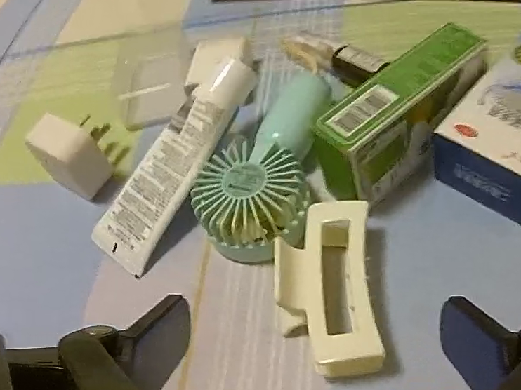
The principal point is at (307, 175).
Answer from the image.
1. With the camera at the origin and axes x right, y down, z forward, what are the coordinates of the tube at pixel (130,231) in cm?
(-10.8, 3.0, 29.6)
